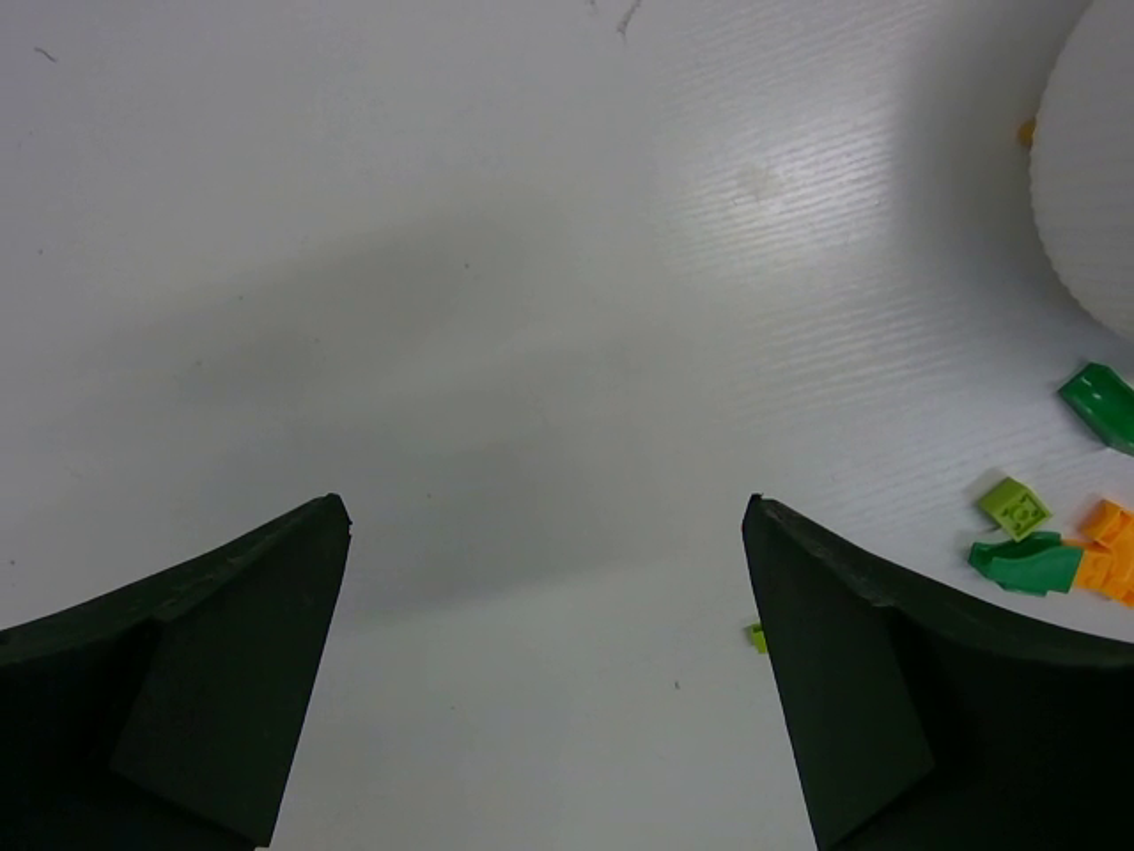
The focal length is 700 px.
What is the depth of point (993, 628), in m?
0.076
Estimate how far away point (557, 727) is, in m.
0.307
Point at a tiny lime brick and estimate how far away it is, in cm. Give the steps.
Location: (1010, 504)
Edge pixels: (994, 487), (1035, 529)
Size in pixels = √((1035 - 994)² + (529 - 487)²) = 59 px
Physical size ≈ 2.1 cm
Distance = focal length · physical size / size in pixels = 700 · 2.1 / 59 = 24.9 cm
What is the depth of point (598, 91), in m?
0.241
